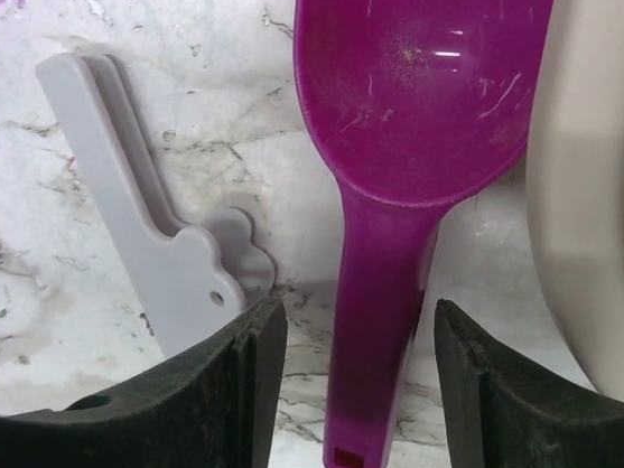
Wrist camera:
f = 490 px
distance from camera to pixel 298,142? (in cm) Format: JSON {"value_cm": 15.0}
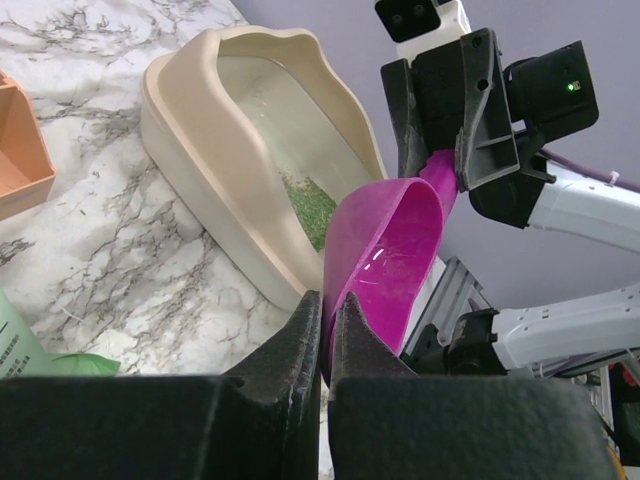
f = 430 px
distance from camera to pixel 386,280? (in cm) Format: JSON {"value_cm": 20.2}
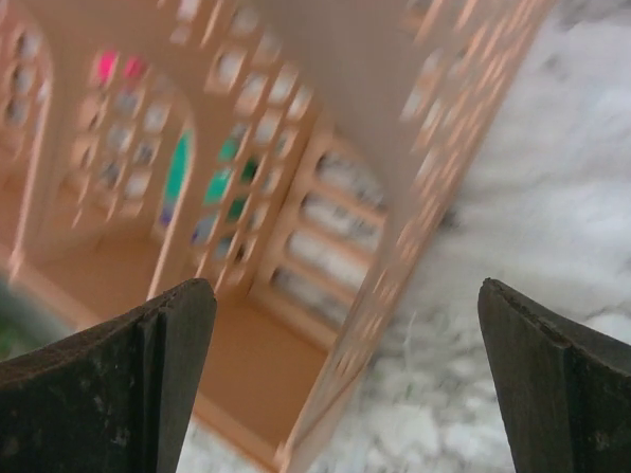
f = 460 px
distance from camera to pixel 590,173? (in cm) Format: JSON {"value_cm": 19.3}
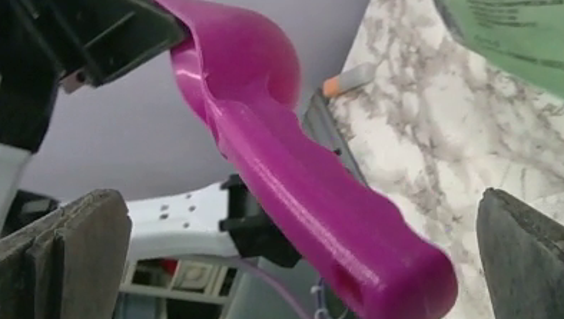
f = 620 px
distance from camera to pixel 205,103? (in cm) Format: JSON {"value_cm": 22.7}
